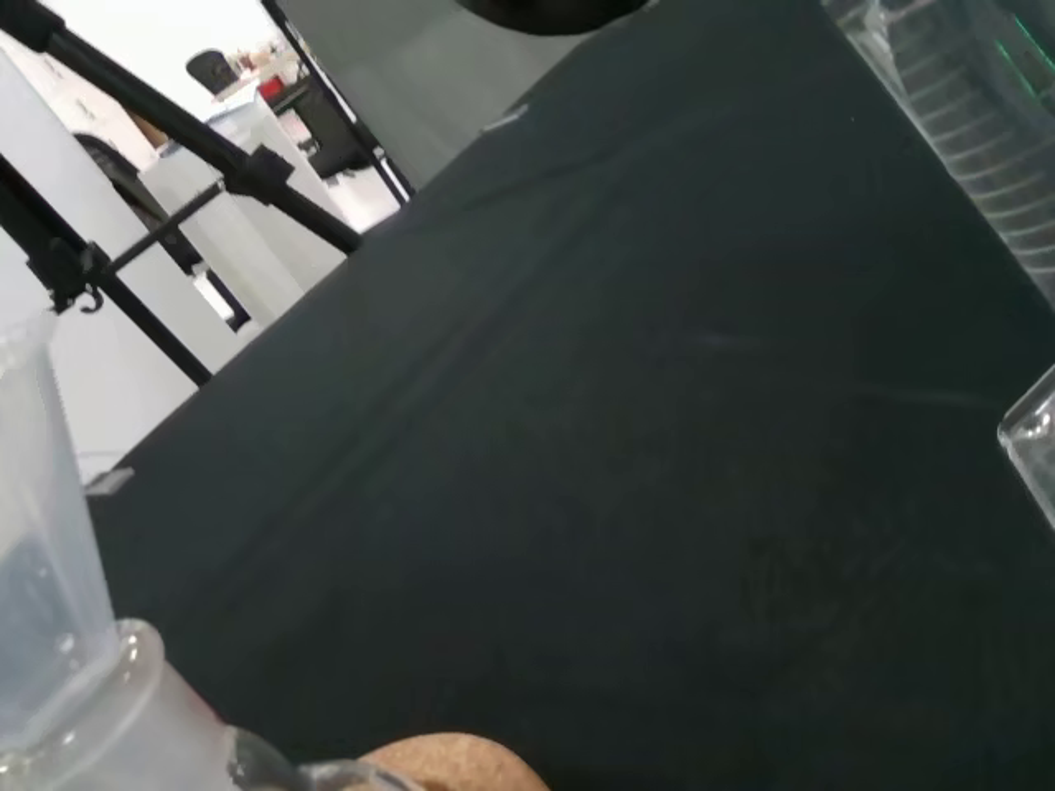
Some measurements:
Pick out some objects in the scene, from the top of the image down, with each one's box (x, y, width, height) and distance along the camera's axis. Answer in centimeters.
black tripod: [0, 0, 361, 386]; 76.0 cm
black office chair: [186, 49, 53, 47]; 546.5 cm
clear plastic cup: [0, 318, 119, 433]; 12.0 cm

